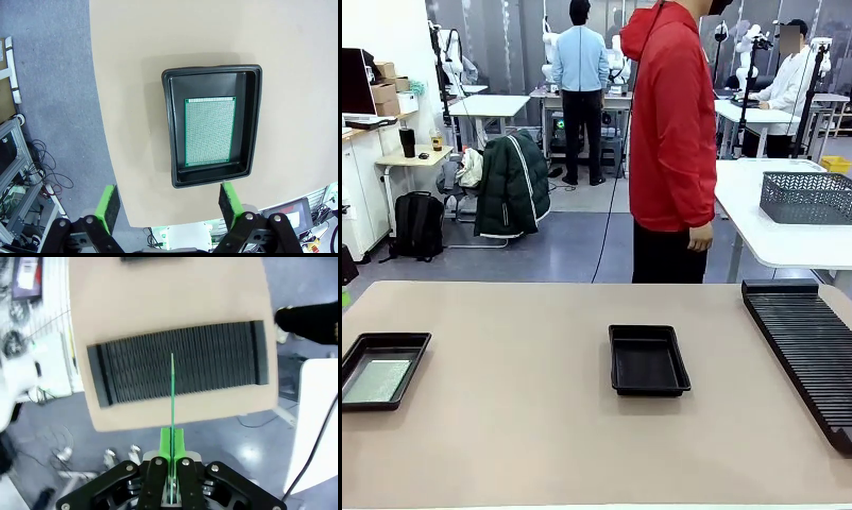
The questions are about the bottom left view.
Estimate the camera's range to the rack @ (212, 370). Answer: about 50.1 centimeters
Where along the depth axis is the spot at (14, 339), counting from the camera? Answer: about 61.0 centimeters
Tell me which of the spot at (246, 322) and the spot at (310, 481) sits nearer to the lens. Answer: the spot at (246, 322)
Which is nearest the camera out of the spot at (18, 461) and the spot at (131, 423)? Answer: the spot at (131, 423)
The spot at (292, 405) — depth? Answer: about 140.1 centimeters
